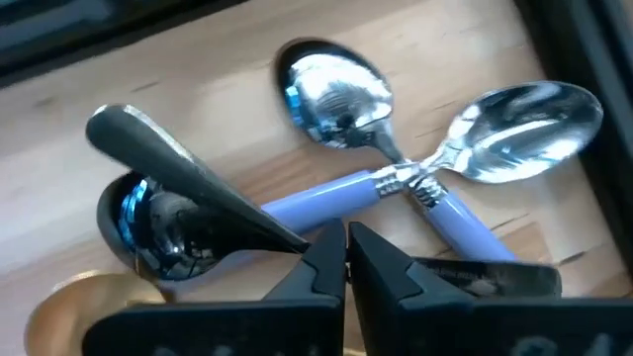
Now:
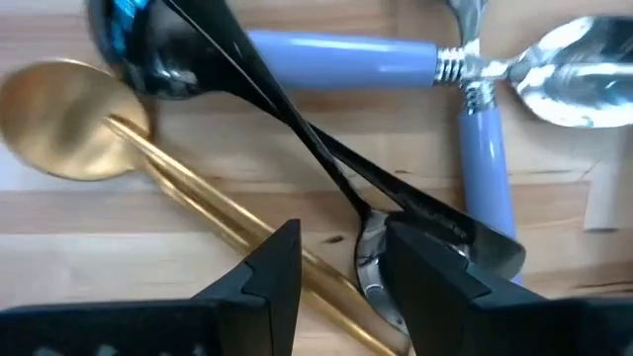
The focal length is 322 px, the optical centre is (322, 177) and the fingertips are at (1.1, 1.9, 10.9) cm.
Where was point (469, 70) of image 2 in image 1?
[406, 176]
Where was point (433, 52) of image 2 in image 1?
[368, 176]
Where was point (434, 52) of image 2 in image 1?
[369, 175]
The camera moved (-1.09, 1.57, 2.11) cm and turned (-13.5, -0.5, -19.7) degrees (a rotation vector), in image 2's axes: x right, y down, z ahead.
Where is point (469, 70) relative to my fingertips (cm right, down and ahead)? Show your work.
Same point in image 1: (406, 176)
Lens distortion: small
Corrected for the turn = (406, 176) rotated by (13.5, 0.5, 19.7) degrees = (419, 130)
Parallax in y = 130 - 70 = 60 px
Pixels from centre = 130 - 177 = -47 px
Depth = (focal length * move down - pixels from centre * move ahead) / parallax = (322 * 1.57 - (-47) * 2.11) / 60 = (505.54 - (-99.17)) / 60 = 604.71 / 60 = 10.1 cm
Right of the camera = (x - centre x) * depth / focal length = (469 - 322) * 10.1 / 322 = 4.6 cm
Down from the camera = (y - centre y) * depth / focal length = (70 - 177) * 10.1 / 322 = -3.4 cm
Offset = (right, down, depth) - fingertips = (4.6, -3.4, 10.1) - (1.1, 1.9, 10.9) = (3.5, -5.3, -0.8) cm
Between the fingers? no
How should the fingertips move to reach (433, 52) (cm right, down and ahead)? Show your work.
Same point in image 1: (368, 176)
Lens distortion: small
Corrected for the turn = (368, 176) rotated by (13.5, 0.5, 19.7) degrees = (383, 117)
Parallax in y = 117 - 52 = 65 px
Pixels from centre = 117 - 177 = -60 px
Depth = (focal length * move down - pixels from centre * move ahead) / parallax = (322 * 1.57 - (-60) * 2.11) / 65 = (505.54 - (-126.6)) / 65 = 632.14 / 65 = 9.7 cm
Right of the camera = (x - centre x) * depth / focal length = (433 - 322) * 9.7 / 322 = 3.3 cm
Down from the camera = (y - centre y) * depth / focal length = (52 - 177) * 9.7 / 322 = -3.8 cm
Offset = (right, down, depth) - fingertips = (3.3, -3.8, 9.7) - (1.1, 1.9, 10.9) = (2.2, -5.7, -1.2) cm
Between the fingers? no
